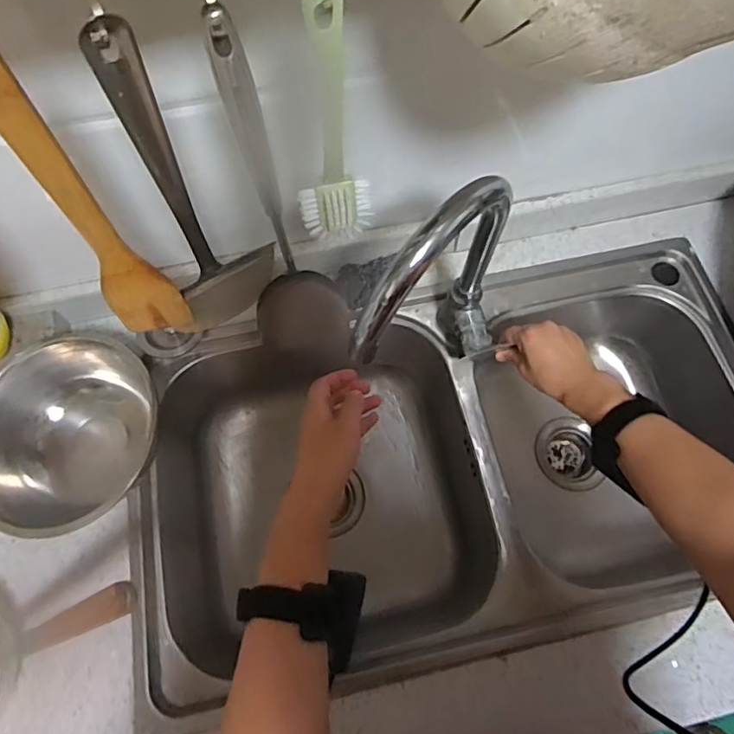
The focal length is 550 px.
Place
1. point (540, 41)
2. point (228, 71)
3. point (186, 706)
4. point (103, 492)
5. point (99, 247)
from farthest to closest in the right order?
point (103, 492) → point (186, 706) → point (99, 247) → point (228, 71) → point (540, 41)

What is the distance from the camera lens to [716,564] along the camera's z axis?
0.392 m

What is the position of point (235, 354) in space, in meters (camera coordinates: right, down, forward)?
(-0.191, -0.021, 0.801)

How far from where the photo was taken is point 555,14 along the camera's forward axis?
238 millimetres

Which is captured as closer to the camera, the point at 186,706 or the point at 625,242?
the point at 186,706

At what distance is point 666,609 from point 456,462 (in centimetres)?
27.4

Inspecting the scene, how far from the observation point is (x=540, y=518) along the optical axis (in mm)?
829

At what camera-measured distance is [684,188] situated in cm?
73.2

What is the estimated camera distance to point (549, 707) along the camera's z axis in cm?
56.7

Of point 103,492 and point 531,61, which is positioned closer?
point 531,61

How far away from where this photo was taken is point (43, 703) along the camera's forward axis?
57.0 centimetres

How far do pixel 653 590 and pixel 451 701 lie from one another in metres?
0.235

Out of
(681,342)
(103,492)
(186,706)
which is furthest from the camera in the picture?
(681,342)

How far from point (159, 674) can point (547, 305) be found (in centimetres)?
61.8

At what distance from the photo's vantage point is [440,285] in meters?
0.740

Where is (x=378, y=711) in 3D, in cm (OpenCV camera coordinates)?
(1.1, 33.7, 57.5)

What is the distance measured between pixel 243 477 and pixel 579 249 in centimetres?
57.6

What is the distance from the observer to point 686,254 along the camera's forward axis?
0.741m

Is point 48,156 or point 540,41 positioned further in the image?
point 48,156

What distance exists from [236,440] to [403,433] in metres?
0.249

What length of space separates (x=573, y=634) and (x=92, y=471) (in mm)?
555

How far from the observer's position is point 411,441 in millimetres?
847

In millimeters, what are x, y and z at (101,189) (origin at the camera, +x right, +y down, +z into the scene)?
(-264, -177, 534)
